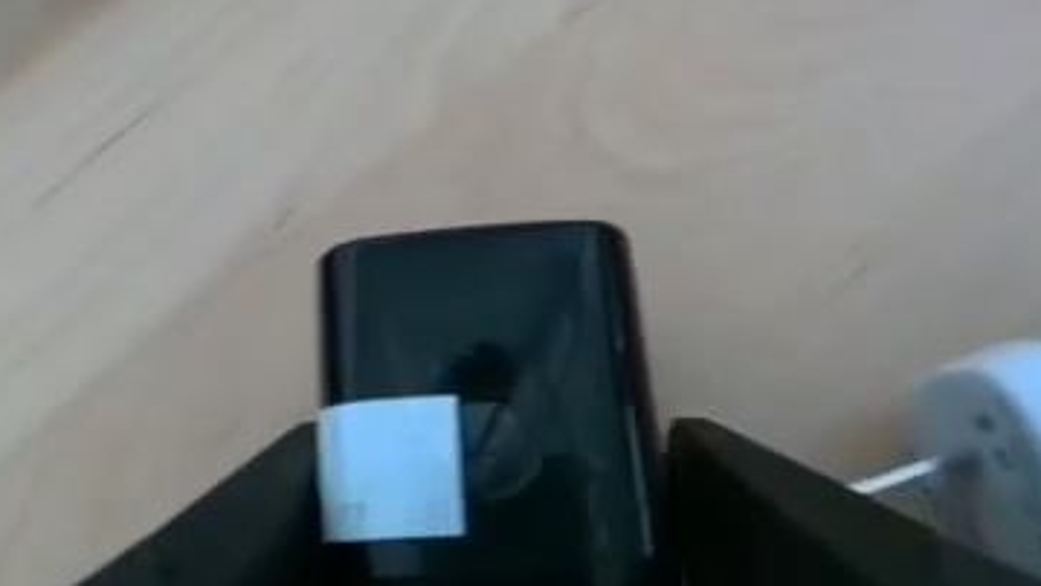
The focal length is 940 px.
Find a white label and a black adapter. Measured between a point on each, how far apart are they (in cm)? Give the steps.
White label: pixel (392, 497), depth ≈ 8.8 cm
Black adapter: pixel (491, 439), depth ≈ 8.9 cm
Difference in the image plane ≈ 1.1 cm
Depth difference = 8.9 − 8.8 = 0.1 cm
Distance = √(difference in the image plane² + depth difference²) = √(1.1² + 0.1²) = 1.1 cm
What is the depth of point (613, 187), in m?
0.126
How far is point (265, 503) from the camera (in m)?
0.083
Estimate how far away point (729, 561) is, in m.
0.089
